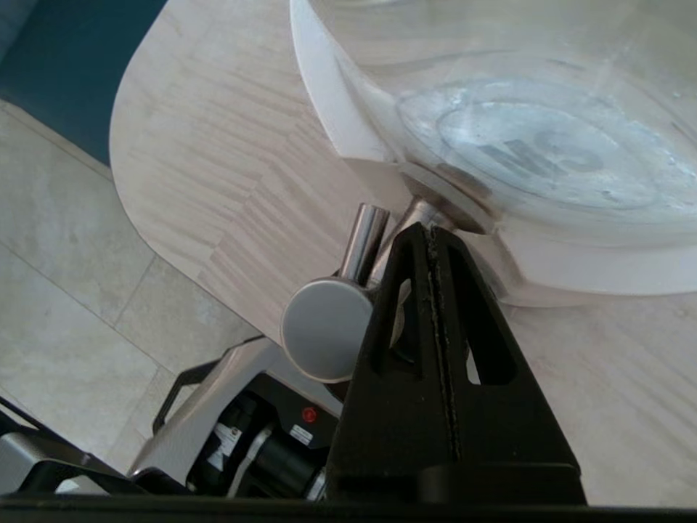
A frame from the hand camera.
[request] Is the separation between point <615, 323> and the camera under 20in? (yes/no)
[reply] yes
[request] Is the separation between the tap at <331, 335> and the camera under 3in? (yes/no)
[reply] no
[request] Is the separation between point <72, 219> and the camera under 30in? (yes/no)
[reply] no
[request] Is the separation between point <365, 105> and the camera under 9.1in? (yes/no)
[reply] yes
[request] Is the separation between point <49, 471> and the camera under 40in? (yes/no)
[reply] yes
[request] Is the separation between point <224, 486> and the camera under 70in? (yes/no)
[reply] yes
